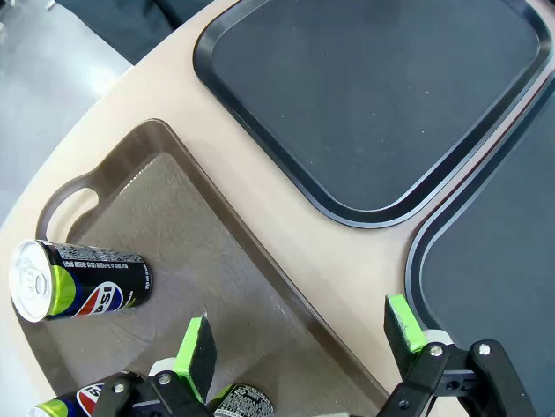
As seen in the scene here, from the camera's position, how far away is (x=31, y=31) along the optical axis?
1.304 metres

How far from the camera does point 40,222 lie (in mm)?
275

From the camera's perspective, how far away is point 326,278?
9.40 inches

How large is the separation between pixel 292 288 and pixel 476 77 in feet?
0.820

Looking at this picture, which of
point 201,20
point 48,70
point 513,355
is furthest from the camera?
point 48,70

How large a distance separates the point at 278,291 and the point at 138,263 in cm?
11.8

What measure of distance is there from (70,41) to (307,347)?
173.3 cm

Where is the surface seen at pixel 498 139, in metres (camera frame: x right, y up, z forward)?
(0.192, 0.060, 0.227)

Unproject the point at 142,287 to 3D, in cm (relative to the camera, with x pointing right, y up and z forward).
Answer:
(-11.3, -6.6, 24.6)

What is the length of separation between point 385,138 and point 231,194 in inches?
5.27

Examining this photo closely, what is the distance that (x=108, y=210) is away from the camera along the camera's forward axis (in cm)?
27.7

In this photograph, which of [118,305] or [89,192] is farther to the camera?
[89,192]

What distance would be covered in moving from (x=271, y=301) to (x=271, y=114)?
0.505ft

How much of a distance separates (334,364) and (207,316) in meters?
0.108

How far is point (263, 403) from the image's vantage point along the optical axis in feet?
0.717

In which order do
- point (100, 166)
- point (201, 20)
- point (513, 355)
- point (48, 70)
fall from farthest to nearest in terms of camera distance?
1. point (48, 70)
2. point (201, 20)
3. point (100, 166)
4. point (513, 355)

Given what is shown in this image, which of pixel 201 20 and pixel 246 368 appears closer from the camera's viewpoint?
pixel 246 368

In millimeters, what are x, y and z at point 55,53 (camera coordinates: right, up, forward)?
(-1139, 801, 1220)

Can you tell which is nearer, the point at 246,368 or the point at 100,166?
the point at 246,368

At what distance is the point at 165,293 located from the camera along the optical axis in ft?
0.839

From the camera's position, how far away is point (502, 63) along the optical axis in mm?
232

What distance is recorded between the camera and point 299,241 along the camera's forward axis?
24.6 cm

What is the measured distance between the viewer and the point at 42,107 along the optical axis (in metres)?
1.174
